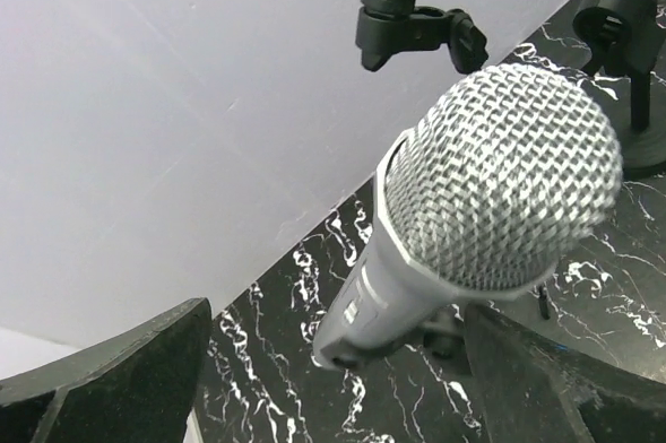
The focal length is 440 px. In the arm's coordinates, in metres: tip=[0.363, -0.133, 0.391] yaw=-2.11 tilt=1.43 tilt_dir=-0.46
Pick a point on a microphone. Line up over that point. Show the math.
Microphone: pixel (507, 174)
Spot straight below the gripper: (373, 338)
Offset right in the image ≈ 0.064 m
Offset up in the image ≈ -0.005 m (as if seen from straight overhead; perspective puts the point's pixel above the landing spot)
Image right, in the arm's axes = (cos(yaw), sin(yaw)) = (cos(-2.11), sin(-2.11)) = (-0.513, -0.858)
Image up, in the arm's axes = (-sin(yaw), cos(yaw)) = (0.858, -0.513)
Move = offset right * image right + offset up * image up = 0.064 * (-0.513, -0.858) + (-0.005) * (0.858, -0.513) = (-0.037, -0.052) m
Goal = tip + move = (0.363, -0.133) + (-0.037, -0.052) = (0.326, -0.185) m
Length of the move = sqrt((-0.037)^2 + (-0.052)^2) = 0.064 m
Lined up before the move (within 0.02 m)? 0.064 >= 0.02, so no
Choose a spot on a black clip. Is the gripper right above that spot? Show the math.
Black clip: pixel (430, 28)
Spot straight below the gripper: (373, 338)
Offset right in the image ≈ 0.037 m
Offset up in the image ≈ 0.193 m
Image right, in the arm's axes = (cos(yaw), sin(yaw)) = (cos(-2.11), sin(-2.11)) = (-0.513, -0.858)
Image up, in the arm's axes = (-sin(yaw), cos(yaw)) = (0.858, -0.513)
Move = offset right * image right + offset up * image up = 0.037 * (-0.513, -0.858) + 0.193 * (0.858, -0.513) = (0.147, -0.131) m
Goal = tip + move = (0.363, -0.133) + (0.147, -0.131) = (0.510, -0.264) m
Length of the move = sqrt(0.147^2 + (-0.131)^2) = 0.197 m
Lined up (within 0.02 m)? 0.197 >= 0.02, so no
